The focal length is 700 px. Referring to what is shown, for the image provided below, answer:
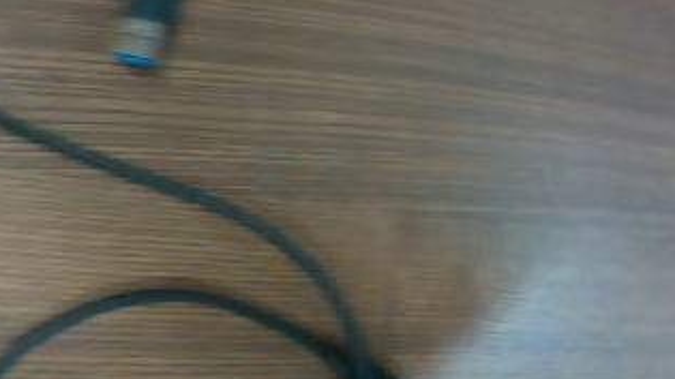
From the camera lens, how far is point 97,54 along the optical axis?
20.5cm

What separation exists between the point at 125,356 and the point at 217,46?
0.338 ft

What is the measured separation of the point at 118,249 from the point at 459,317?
132 mm

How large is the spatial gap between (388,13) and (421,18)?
1.4 centimetres

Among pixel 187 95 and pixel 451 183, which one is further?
pixel 451 183

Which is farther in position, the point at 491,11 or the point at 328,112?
the point at 491,11

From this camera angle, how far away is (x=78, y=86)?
20.1cm

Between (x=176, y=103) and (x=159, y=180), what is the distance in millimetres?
25

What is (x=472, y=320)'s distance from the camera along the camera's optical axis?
0.272m

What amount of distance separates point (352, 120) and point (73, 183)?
99mm

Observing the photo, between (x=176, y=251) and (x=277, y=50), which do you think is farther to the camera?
(x=277, y=50)

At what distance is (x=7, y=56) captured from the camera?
0.191 m

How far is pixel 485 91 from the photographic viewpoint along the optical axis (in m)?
0.281

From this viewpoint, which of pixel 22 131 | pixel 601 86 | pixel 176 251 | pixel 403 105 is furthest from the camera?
pixel 601 86

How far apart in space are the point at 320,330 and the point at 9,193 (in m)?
0.112

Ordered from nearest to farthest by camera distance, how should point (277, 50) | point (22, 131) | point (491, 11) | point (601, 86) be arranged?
1. point (22, 131)
2. point (277, 50)
3. point (491, 11)
4. point (601, 86)

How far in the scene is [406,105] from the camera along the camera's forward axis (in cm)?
26.2

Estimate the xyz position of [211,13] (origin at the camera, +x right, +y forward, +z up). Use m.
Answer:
(-0.041, 0.225, 0.056)

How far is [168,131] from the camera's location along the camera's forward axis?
21.5 cm

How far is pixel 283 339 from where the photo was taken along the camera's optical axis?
23.1 cm

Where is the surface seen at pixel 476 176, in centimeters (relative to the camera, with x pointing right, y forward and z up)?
(5.0, 27.7, 0.4)

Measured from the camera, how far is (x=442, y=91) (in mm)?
271

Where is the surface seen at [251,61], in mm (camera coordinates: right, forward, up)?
(-29, 231, 42)
